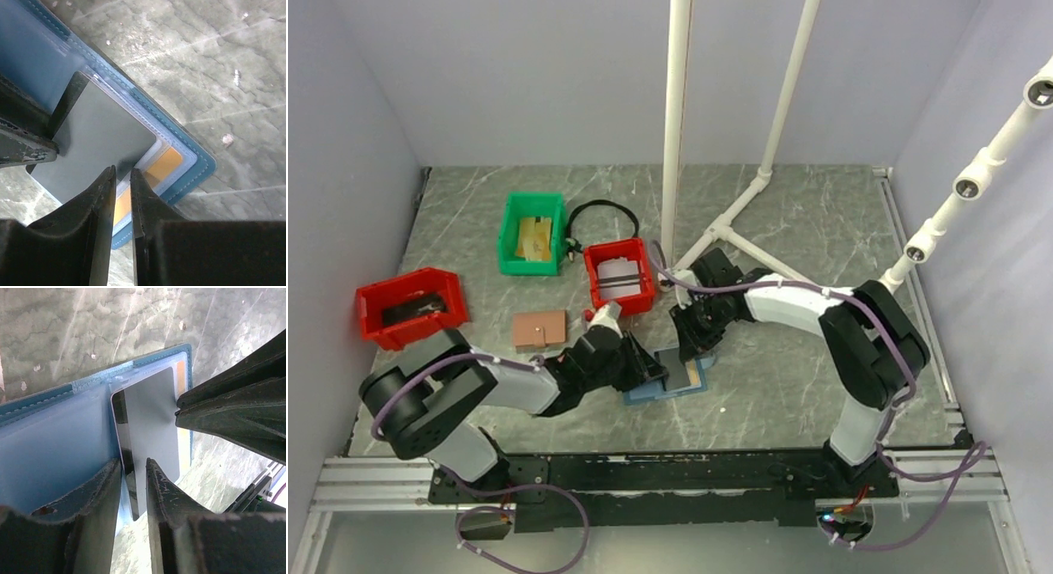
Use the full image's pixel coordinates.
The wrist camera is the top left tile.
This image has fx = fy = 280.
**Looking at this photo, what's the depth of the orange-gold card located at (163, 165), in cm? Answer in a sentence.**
The orange-gold card located at (163, 165) lies at roughly 14.9 cm from the camera.

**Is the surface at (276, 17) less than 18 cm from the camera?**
Yes

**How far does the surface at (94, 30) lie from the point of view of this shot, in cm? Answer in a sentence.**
The surface at (94, 30) appears at a camera distance of 13.8 cm.

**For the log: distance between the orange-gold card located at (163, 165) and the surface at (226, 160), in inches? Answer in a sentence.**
From the orange-gold card located at (163, 165) to the surface at (226, 160) it is 1.3 in.

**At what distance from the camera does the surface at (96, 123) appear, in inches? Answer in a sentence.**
Seen from the camera, the surface at (96, 123) lies at a depth of 6.1 in.

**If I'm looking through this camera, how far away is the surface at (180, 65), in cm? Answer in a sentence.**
In camera coordinates, the surface at (180, 65) has a depth of 12.8 cm.

